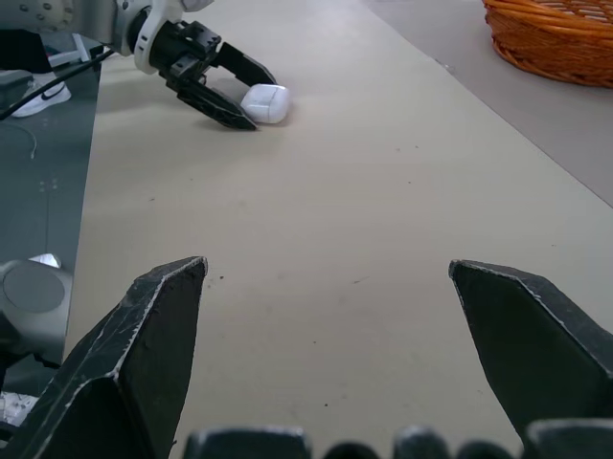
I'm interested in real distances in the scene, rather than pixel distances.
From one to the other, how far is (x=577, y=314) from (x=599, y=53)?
0.41 m

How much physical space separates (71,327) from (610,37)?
48.0 cm

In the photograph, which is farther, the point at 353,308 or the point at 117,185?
the point at 117,185

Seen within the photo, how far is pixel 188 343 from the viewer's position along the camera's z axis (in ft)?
0.28

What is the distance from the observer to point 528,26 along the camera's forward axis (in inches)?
14.42

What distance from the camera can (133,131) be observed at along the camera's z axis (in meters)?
0.33

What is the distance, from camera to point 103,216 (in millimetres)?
264

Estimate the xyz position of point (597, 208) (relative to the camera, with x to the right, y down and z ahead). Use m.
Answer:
(0.207, -0.016, 0.262)

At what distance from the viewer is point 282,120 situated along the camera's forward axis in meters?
0.34

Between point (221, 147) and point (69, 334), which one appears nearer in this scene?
point (69, 334)

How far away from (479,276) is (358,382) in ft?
0.36

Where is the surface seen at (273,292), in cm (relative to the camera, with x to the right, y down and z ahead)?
(-1.9, 3.5, 21.4)

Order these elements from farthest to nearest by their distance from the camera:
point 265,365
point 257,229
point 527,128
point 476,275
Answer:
point 527,128, point 257,229, point 265,365, point 476,275

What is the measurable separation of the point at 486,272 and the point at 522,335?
0.055ft

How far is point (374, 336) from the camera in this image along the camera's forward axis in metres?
0.19

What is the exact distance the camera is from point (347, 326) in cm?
19.8

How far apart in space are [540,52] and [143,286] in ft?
1.49

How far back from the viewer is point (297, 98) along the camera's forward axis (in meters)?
0.37

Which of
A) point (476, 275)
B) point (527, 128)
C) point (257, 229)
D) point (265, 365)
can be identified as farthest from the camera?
point (527, 128)

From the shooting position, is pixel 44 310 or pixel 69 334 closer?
pixel 69 334

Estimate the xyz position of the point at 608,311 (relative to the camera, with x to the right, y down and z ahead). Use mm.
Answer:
(167, 44, 203)

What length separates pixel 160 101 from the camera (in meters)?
0.36
